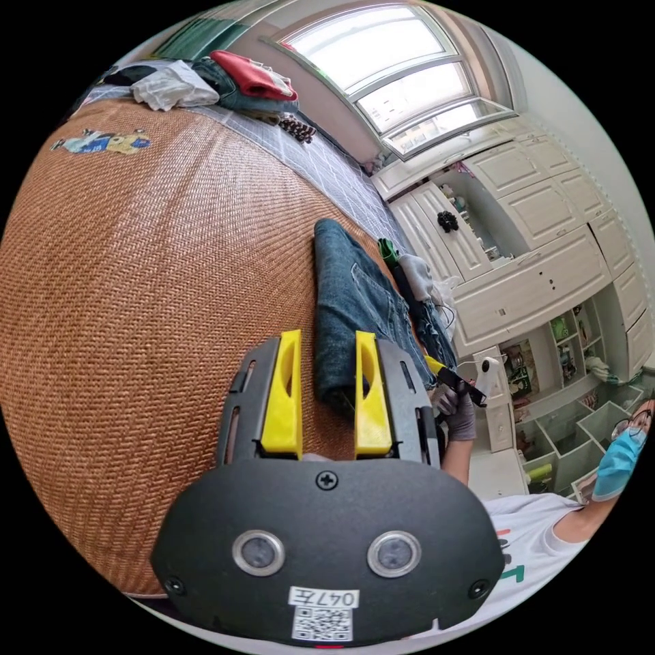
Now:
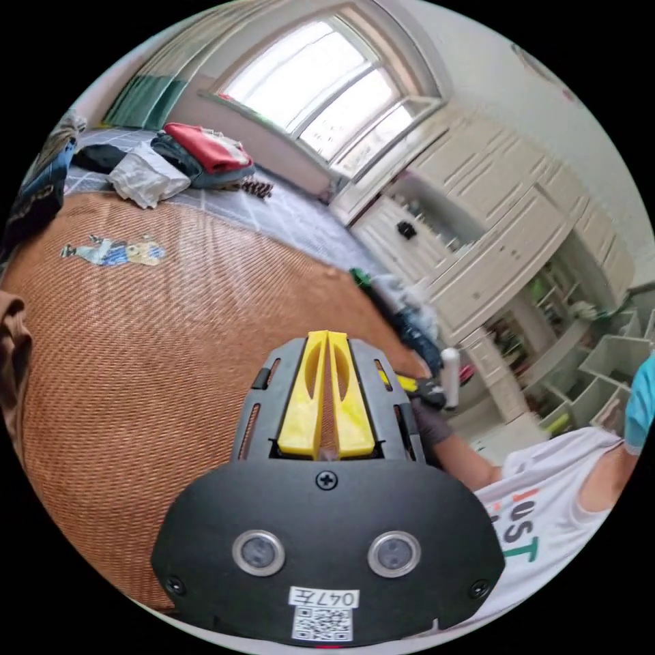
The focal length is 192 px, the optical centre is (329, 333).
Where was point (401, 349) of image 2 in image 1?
[416, 342]
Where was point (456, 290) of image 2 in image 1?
[483, 300]
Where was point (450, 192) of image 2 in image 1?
[502, 199]
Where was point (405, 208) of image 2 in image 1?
[451, 201]
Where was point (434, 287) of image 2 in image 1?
[461, 289]
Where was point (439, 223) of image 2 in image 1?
[482, 228]
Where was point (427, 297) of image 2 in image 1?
[452, 297]
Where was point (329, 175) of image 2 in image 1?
[380, 146]
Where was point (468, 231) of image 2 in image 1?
[510, 245]
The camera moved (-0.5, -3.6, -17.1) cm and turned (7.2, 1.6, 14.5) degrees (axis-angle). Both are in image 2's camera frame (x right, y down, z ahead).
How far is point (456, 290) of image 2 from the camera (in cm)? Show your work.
Same point in image 1: (483, 300)
Lens distortion: too large to triangulate
Estimated depth ≈ 183.1 cm
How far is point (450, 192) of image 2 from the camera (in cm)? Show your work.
Same point in image 1: (502, 199)
Lens distortion: too large to triangulate
Estimated depth ≈ 172.1 cm
